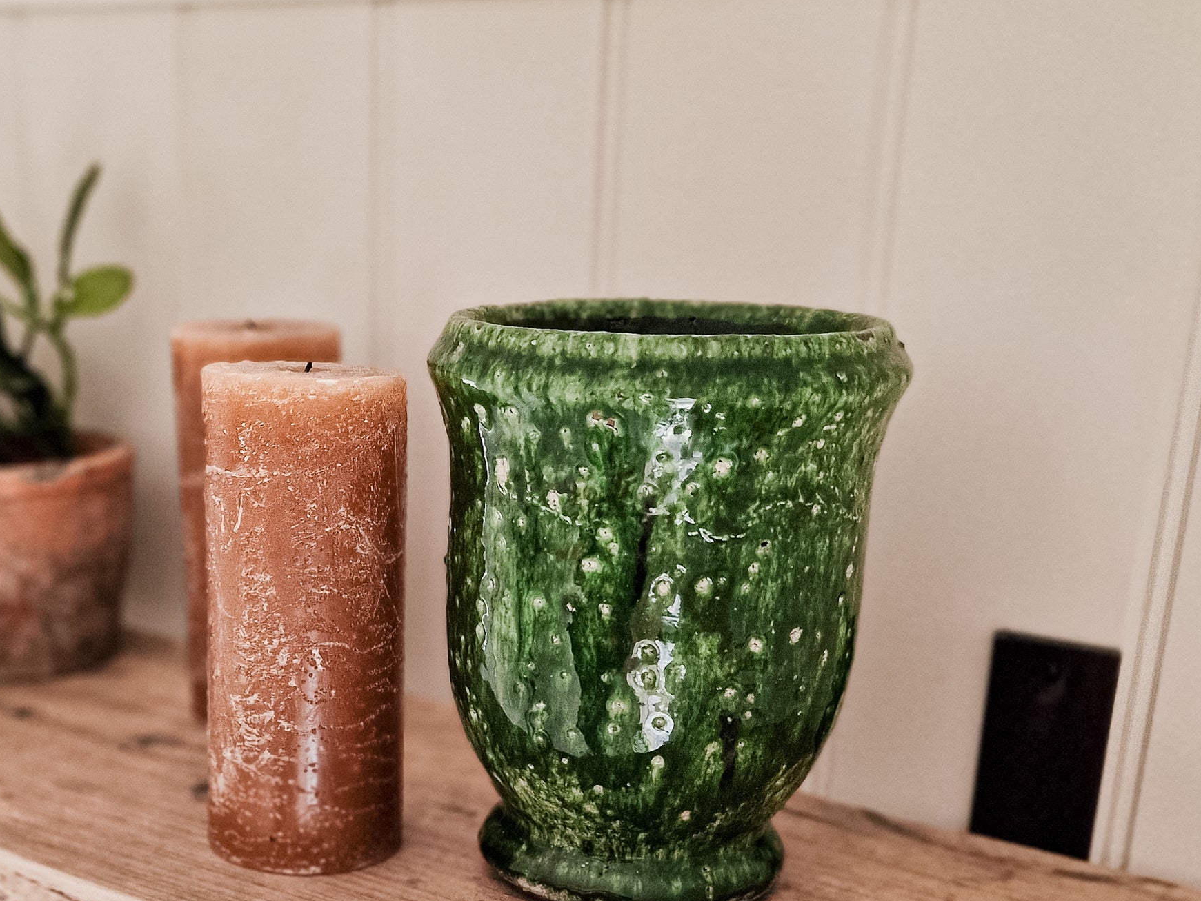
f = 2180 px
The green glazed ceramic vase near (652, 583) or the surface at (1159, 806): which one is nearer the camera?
green glazed ceramic vase near (652, 583)
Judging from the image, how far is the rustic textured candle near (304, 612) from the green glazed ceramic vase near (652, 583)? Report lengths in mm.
124
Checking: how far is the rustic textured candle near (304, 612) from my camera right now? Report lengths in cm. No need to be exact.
72
